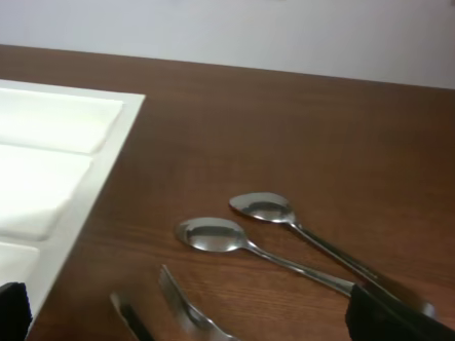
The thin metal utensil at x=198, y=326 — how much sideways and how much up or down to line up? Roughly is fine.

Translate 0.01 m right and 0.12 m down.

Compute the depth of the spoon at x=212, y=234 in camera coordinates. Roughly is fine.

About 0.30 m from the camera.

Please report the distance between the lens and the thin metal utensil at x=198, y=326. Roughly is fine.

The depth is 0.24 m.

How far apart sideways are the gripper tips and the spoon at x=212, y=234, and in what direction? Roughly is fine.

0.02 m right.

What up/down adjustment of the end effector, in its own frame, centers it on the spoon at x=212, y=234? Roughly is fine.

The gripper should go 0.10 m down.

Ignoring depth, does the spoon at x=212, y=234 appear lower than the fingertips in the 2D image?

No.

